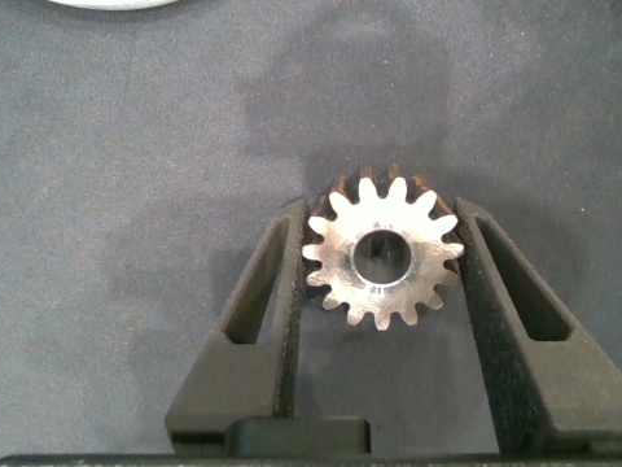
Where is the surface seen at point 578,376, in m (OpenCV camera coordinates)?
(0.044, 0.023, 0.065)

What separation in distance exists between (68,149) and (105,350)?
0.072 m

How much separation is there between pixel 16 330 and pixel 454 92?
172mm

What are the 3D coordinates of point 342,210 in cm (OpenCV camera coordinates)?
(0.8, -0.6, 10.7)

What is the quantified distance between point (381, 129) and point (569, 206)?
2.37 inches

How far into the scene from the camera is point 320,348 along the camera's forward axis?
0.145 meters

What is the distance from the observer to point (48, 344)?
161mm

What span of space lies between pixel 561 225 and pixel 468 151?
3.7cm

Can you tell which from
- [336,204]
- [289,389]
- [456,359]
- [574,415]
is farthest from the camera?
[456,359]

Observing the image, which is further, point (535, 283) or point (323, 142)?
point (323, 142)

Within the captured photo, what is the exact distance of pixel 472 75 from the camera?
0.369ft

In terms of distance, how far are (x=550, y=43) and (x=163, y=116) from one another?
110 mm

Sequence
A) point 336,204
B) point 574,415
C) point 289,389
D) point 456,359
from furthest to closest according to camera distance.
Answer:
1. point 456,359
2. point 336,204
3. point 289,389
4. point 574,415

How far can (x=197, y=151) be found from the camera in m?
0.130

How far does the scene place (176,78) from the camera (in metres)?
0.124

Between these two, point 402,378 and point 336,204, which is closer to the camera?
point 336,204

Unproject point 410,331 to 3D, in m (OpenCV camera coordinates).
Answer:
(0.033, 0.033, 0.139)

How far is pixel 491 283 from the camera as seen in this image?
8.6 centimetres

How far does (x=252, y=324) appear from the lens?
0.290ft

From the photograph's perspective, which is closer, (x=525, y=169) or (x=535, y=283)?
(x=535, y=283)

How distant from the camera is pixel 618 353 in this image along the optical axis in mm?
131

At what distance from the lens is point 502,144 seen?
0.382ft

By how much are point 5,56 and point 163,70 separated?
1.89 inches
